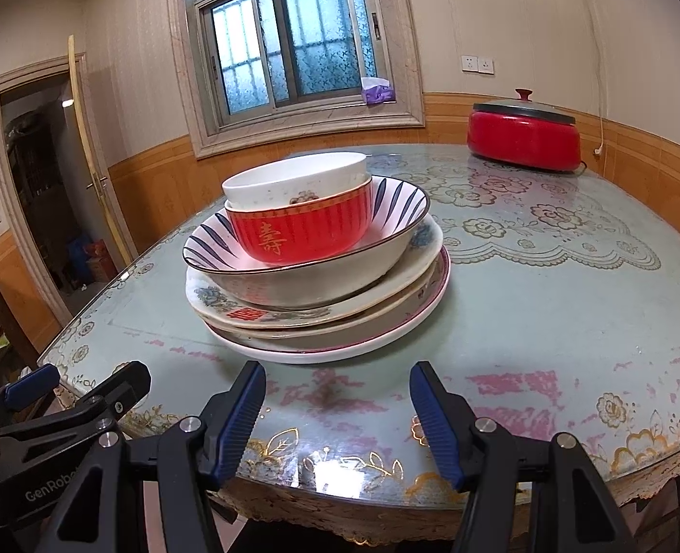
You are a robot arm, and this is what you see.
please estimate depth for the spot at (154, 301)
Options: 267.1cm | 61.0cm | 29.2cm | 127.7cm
29.2cm
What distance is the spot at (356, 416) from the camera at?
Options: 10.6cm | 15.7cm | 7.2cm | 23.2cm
15.7cm
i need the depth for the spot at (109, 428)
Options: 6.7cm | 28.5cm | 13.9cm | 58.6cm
6.7cm
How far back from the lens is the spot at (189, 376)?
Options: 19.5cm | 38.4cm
19.5cm
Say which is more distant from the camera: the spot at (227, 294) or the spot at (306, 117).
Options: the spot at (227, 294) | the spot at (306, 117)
the spot at (306, 117)
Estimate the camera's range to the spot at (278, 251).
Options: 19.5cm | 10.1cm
19.5cm
